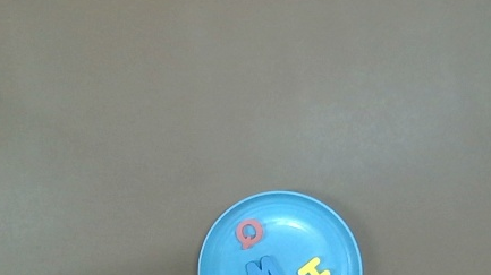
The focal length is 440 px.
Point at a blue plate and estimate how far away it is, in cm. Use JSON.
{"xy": [281, 268], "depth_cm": 54.4}
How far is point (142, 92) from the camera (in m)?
0.559
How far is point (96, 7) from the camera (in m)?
0.563
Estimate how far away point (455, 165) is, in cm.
54.7
